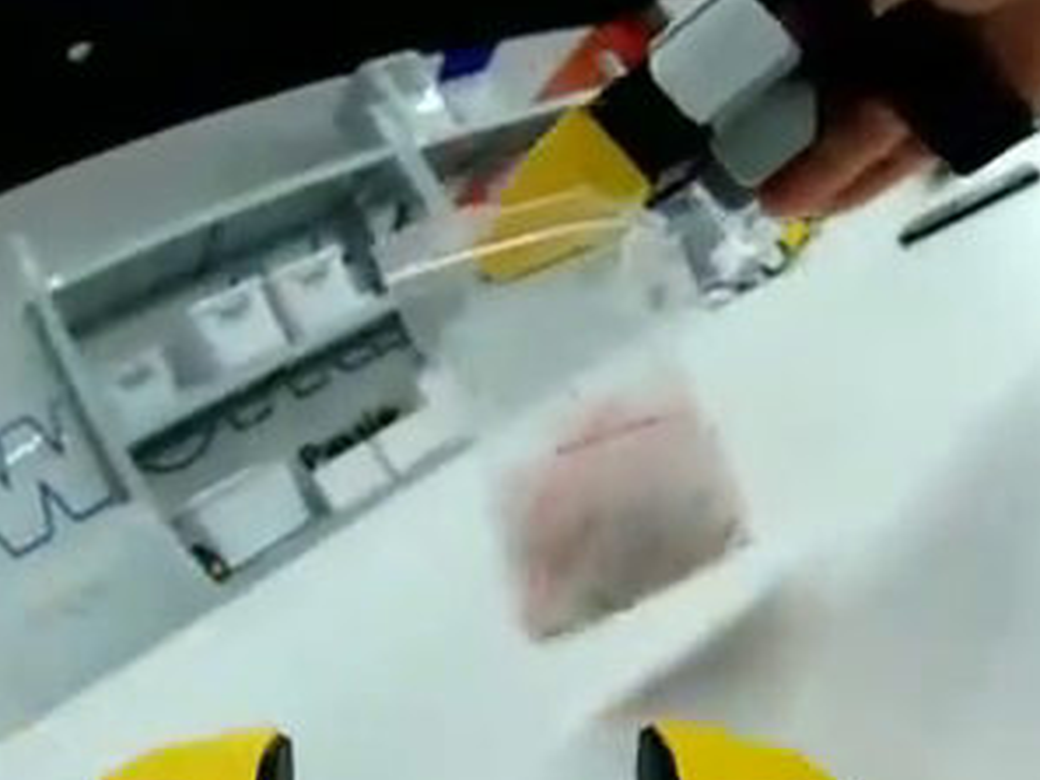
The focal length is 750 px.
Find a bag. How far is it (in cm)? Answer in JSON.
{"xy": [614, 491], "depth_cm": 19.9}
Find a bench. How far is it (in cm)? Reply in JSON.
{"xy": [376, 729], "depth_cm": 30.0}
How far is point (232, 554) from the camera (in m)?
2.749
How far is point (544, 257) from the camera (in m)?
0.188
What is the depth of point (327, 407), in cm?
345.2
